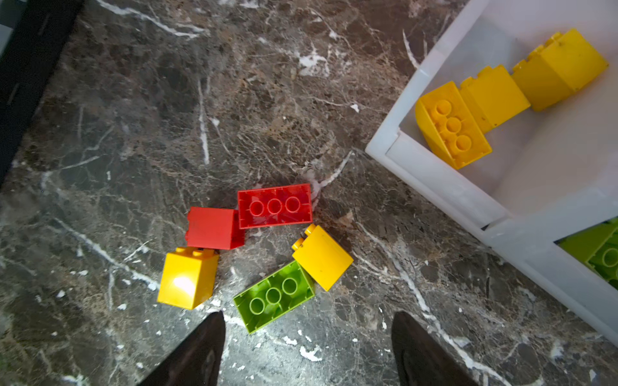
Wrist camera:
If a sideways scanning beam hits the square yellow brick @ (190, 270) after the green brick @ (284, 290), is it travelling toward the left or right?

left

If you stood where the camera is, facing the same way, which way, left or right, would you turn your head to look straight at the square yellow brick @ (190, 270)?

left

